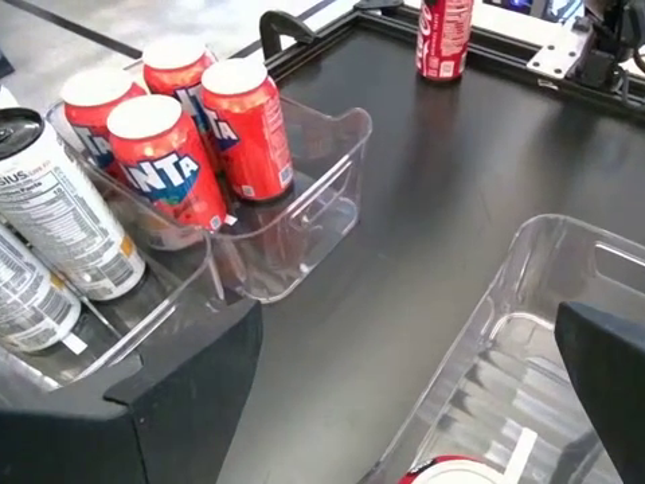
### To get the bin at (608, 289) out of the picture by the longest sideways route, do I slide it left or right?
left

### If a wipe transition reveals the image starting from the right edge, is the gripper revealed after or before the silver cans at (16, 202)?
before

